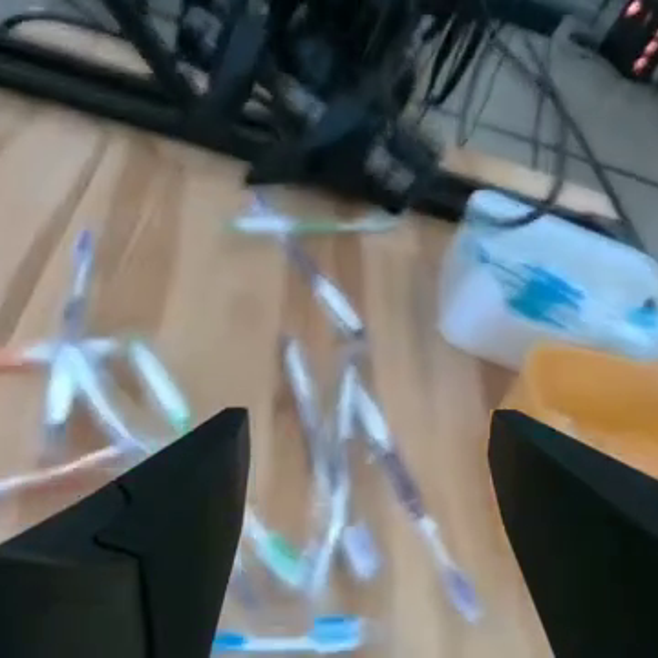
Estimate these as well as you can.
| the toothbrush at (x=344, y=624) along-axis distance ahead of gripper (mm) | 149 |
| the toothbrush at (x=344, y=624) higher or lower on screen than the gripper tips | lower |
